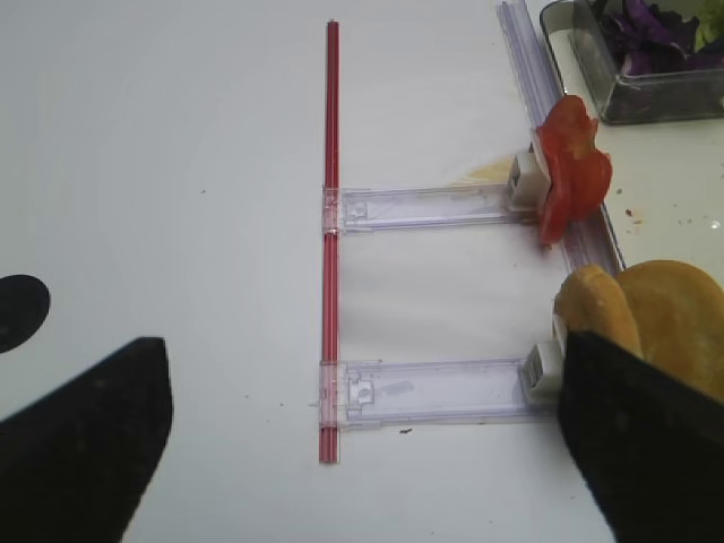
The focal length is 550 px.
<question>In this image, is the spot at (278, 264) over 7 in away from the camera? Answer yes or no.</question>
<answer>Yes</answer>
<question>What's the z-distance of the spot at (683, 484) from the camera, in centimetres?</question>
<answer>7.9 cm</answer>
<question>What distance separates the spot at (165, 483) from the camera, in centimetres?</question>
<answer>31.1 cm</answer>
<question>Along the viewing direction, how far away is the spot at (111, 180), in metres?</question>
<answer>0.436 m</answer>
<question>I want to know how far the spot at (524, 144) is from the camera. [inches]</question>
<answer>17.0 in</answer>
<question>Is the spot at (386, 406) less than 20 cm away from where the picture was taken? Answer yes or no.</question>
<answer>No</answer>
